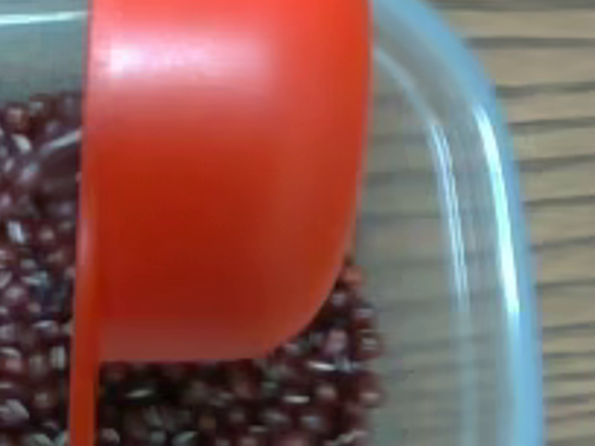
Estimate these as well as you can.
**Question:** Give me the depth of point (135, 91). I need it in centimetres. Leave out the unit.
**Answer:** 9.6

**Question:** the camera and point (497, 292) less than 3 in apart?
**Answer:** No.

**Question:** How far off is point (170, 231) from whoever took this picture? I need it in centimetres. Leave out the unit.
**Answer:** 10.0

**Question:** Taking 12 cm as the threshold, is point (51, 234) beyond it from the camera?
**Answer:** Yes.

